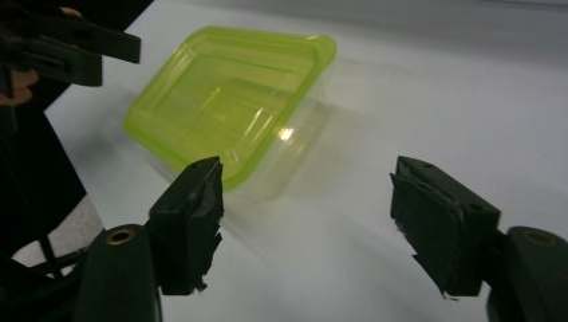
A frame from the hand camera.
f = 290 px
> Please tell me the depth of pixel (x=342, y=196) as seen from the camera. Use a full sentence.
Along the camera's viewing axis, pixel (x=342, y=196) is 176 millimeters out.
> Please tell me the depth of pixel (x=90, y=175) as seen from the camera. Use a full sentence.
Along the camera's viewing axis, pixel (x=90, y=175) is 305 millimeters out.
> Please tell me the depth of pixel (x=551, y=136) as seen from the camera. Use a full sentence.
Along the camera's viewing axis, pixel (x=551, y=136) is 144 millimeters out.
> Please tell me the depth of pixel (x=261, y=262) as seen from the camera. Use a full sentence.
Along the camera's viewing axis, pixel (x=261, y=262) is 179 millimeters out.
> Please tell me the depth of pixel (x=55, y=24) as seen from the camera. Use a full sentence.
Along the camera's viewing axis, pixel (x=55, y=24) is 235 millimeters out.
